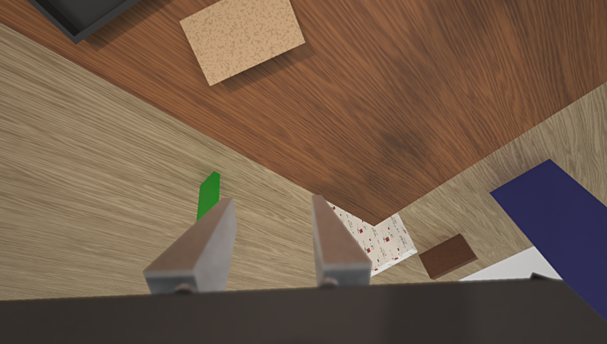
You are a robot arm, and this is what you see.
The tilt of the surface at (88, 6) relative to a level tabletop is 0°.
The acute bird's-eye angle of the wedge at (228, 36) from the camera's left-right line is 20°.
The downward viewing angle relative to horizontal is 44°.
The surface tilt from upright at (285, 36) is 57°.
